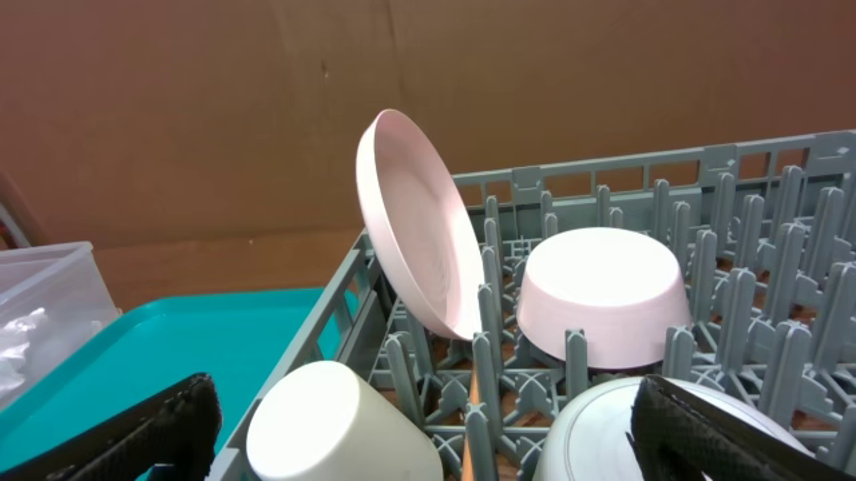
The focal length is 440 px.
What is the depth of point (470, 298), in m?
0.36
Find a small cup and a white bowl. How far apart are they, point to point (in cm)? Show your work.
Small cup: pixel (328, 433), depth: about 17.5 cm
White bowl: pixel (602, 287), depth: about 26.3 cm
Difference across the image: about 15.5 cm
Depth difference = 26.3 - 17.5 = 8.8 cm
Total distance = sqrt(difference across the image^2 + depth difference^2) = sqrt(15.5^2 + 8.8^2) = 17.8 cm
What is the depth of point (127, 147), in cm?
69.7
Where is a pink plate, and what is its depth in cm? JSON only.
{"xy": [411, 205], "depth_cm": 35.1}
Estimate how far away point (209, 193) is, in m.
0.70
